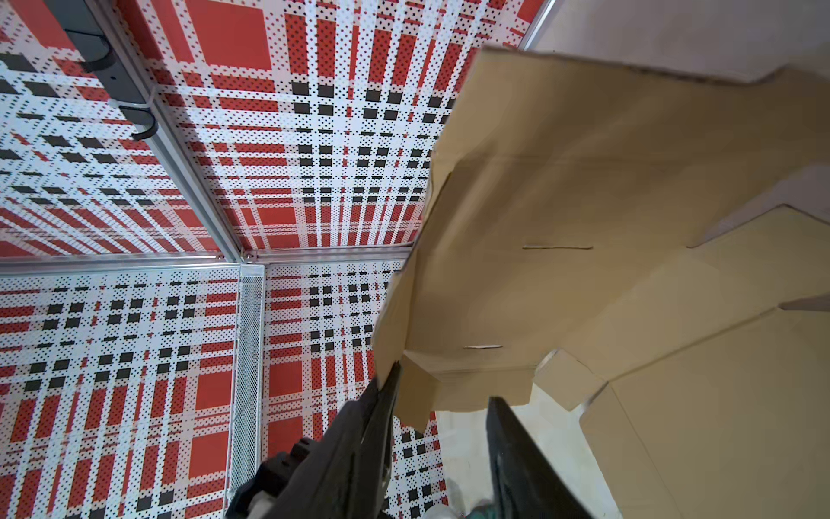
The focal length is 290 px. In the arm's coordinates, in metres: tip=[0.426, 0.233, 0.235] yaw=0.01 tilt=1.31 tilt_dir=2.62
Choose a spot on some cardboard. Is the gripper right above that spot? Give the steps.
Cardboard: pixel (724, 408)
Spot straight below the gripper: (793, 354)
Offset right in the image ≈ -0.031 m
Offset up in the image ≈ -0.041 m
Image right, in the arm's axes = (cos(yaw), sin(yaw)) = (cos(0.01), sin(0.01)) = (1.000, 0.010)
Image up, in the arm's axes = (-sin(yaw), cos(yaw)) = (-0.010, 1.000)
Move = offset right × image right + offset up × image up = -0.031 × (1.000, 0.010) + (-0.041) × (-0.010, 1.000) = (-0.031, -0.041) m
Goal = tip + move = (0.426, 0.233) + (-0.031, -0.041) = (0.395, 0.192) m
Length of the move = √((-0.031)² + (-0.041)²) = 0.051 m
Lined up (within 0.02 m)? 0.051 ≥ 0.02, so no
